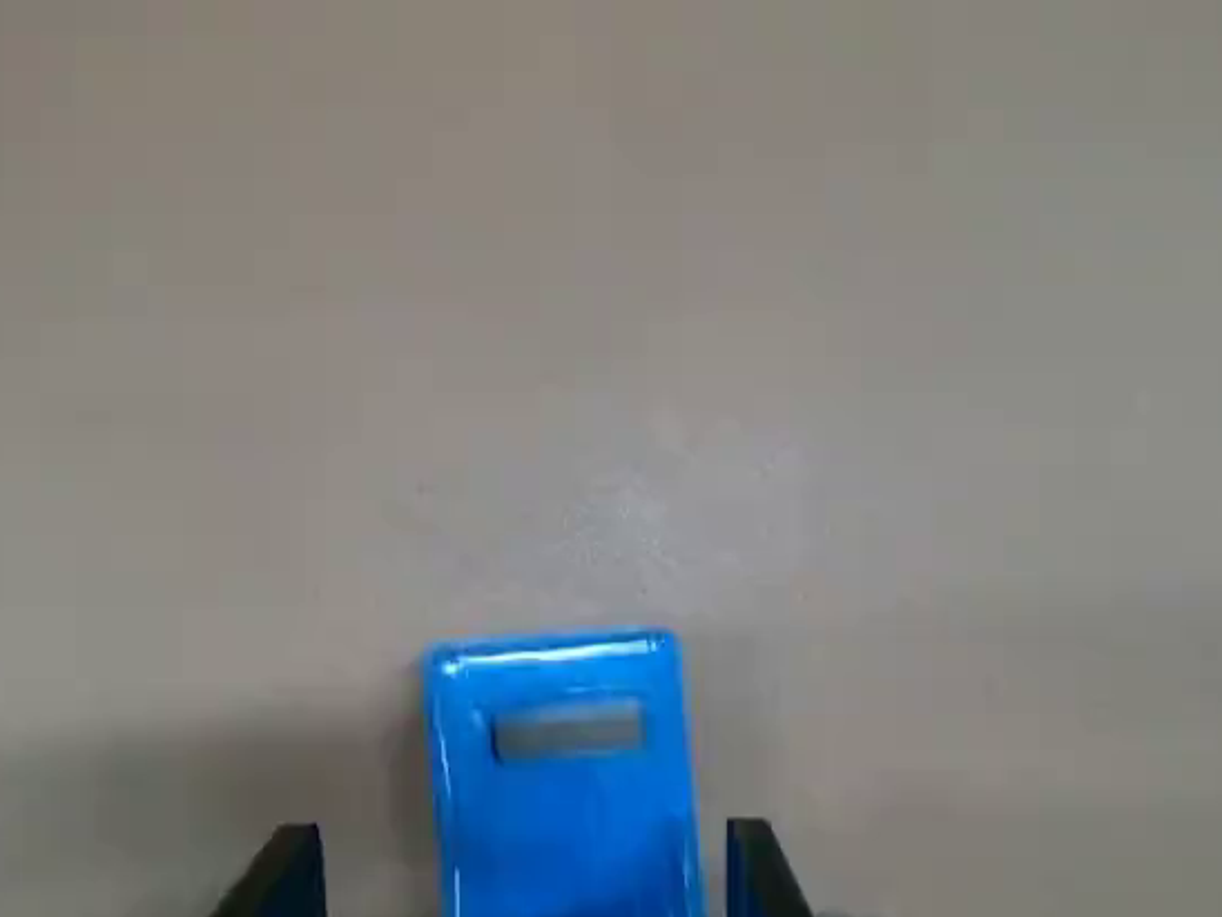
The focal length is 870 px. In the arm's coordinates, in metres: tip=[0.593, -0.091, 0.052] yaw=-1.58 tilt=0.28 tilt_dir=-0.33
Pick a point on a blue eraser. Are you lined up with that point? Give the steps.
Blue eraser: at (571, 848)
Going straight down, the gripper lands at: (529, 835)
Error right in the picture: about 0.007 m
Error up in the picture: about -0.003 m
Picture right, in the arm's axes = (cos(yaw), sin(yaw)) = (cos(-1.58), sin(-1.58)) = (-0.009, -1.000)
Picture up, in the arm's axes = (-sin(yaw), cos(yaw)) = (1.000, -0.009)
Move = error right * picture right + error up * picture up = 0.007 * (-0.009, -1.000) + (-0.003) * (1.000, -0.009) = (-0.003, -0.007) m
Goal = tip + move = (0.593, -0.091) + (-0.003, -0.007) = (0.590, -0.098) m
Distance to move = sqrt((-0.003)^2 + (-0.007)^2) = 0.008 m
Lined up (within 0.02 m)? 0.008 < 0.02, so yes
